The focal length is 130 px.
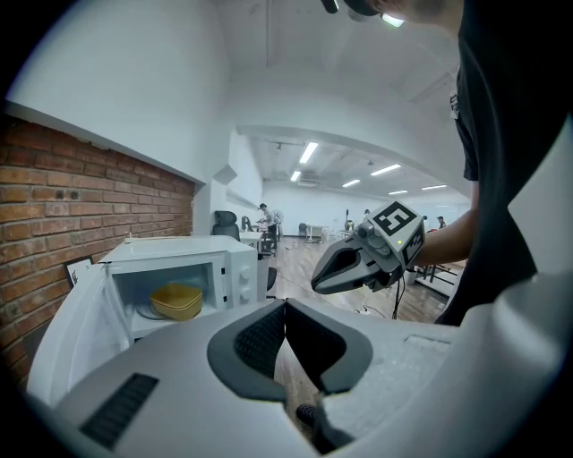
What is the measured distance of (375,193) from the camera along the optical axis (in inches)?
196.06

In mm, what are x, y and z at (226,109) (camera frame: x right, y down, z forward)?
(-672, -1362, 1163)

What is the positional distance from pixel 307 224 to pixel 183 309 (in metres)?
5.13

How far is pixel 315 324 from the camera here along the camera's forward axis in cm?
6.5

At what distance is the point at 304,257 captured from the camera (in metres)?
3.79

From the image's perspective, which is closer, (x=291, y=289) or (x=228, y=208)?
(x=291, y=289)

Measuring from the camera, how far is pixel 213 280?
0.38 meters

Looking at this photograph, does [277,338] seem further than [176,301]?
No

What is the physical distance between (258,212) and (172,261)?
189.57 inches

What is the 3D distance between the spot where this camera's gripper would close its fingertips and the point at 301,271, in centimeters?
281.0

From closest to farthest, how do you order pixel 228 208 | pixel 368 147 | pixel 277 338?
pixel 277 338
pixel 368 147
pixel 228 208

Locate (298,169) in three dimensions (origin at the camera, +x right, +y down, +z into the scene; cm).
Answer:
(47.5, -224.9, 483.8)

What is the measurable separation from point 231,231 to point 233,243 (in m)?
1.15

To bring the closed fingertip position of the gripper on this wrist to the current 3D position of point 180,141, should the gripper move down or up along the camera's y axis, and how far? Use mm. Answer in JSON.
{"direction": "up", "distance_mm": 680}

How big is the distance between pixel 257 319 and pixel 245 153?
3.39 meters

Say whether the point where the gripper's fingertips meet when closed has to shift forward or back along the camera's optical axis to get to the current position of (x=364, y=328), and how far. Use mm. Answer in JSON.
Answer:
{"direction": "back", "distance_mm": 60}

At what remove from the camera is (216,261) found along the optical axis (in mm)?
376

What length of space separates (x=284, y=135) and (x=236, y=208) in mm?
1882

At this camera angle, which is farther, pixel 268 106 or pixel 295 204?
pixel 295 204

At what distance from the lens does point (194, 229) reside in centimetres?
123.3

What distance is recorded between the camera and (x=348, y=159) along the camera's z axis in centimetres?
365.3

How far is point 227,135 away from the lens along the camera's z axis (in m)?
1.18

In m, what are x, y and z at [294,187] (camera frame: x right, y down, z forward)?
(0.318, -1.631, 5.149)

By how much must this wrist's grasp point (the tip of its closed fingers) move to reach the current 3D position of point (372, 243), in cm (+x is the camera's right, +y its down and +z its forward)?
(12.9, -2.9, 8.4)

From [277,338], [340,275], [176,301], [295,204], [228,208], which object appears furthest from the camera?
[295,204]

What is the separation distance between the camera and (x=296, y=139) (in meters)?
3.05

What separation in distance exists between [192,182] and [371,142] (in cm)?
212.0
